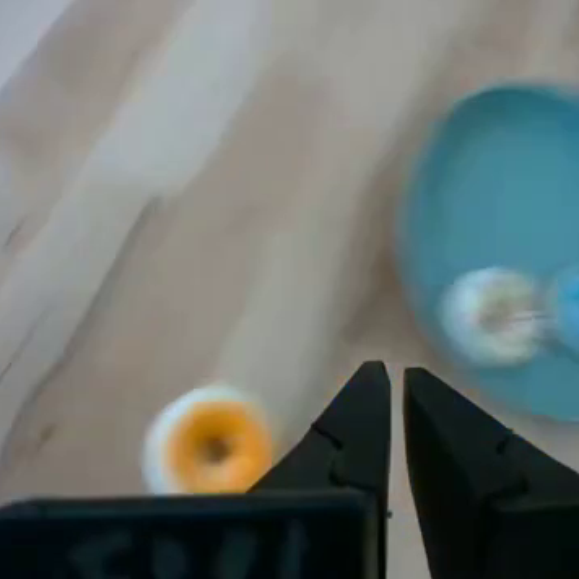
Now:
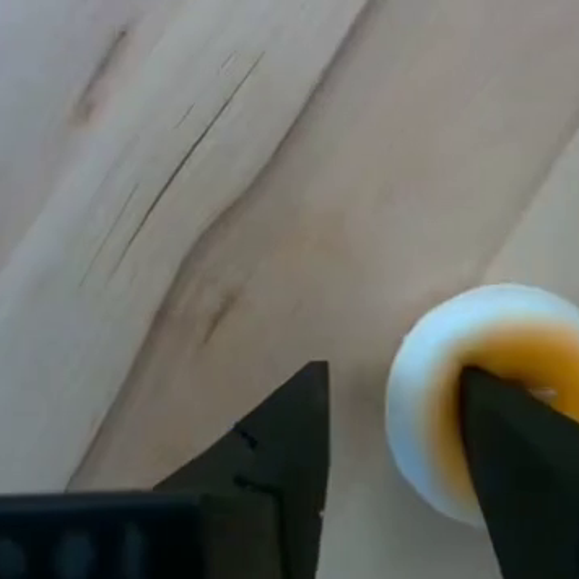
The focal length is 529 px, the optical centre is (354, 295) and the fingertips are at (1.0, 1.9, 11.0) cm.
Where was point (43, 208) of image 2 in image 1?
out of view
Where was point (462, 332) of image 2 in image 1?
[184, 411]
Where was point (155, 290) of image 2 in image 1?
[0, 434]
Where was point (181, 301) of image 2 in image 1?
[17, 439]
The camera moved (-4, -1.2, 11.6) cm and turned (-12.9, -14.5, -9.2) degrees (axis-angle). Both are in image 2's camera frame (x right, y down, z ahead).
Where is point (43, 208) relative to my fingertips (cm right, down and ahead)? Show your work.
Match in image 1: out of view, so can't triangulate
Depth by eye ≈ 10.8 cm
Right of the camera = (x - centre x) × depth / focal length = (43 - 354) × 10.8 / 529 = -6.3 cm
Down from the camera = (y - centre y) × depth / focal length = (208 - 295) × 10.8 / 529 = -1.8 cm
Offset = (right, down, depth) - fingertips = (-6.3, -1.8, 10.8) - (1.0, 1.9, 11.0) = (-7.3, -3.7, -0.2) cm
Between the fingers? no
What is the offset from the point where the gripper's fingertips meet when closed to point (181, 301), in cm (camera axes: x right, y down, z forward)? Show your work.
Match in image 1: (17, 439)
Lens distortion: small
Corrected for the turn = (17, 439) rotated by (12.9, 14.5, 9.2) degrees = (180, 269)
Shift in y = 269 - 301 = -32 px
Pixels from centre = 269 - 295 = -26 px
Depth = (focal length × move down - pixels from centre × move ahead) / shift = (529 × (-1.2) - (-26) × 11.6) / (-32) = (-634.8 - (-301.6)) / (-32) = -333.2 / (-32) = 10.4 cm
Right of the camera = (x - centre x) × depth / focal length = (181 - 354) × 10.4 / 529 = -3.4 cm
Down from the camera = (y - centre y) × depth / focal length = (301 - 295) × 10.4 / 529 = 0.1 cm
Offset = (right, down, depth) - fingertips = (-3.4, 0.1, 10.4) - (1.0, 1.9, 11.0) = (-4.4, -1.8, -0.6) cm
Between the fingers? no
